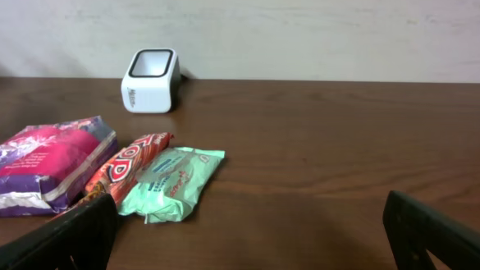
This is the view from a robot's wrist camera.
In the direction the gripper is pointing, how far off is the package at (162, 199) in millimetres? 143
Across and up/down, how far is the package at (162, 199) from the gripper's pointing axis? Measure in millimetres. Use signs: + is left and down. (88, 115)
